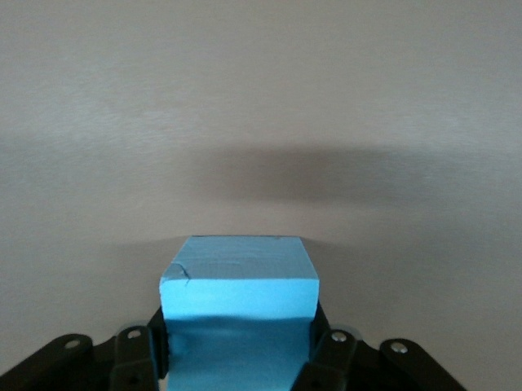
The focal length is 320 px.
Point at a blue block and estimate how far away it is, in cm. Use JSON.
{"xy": [240, 295], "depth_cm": 12.3}
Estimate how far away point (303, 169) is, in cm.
16.7
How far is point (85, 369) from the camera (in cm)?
10.2
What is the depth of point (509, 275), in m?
0.181
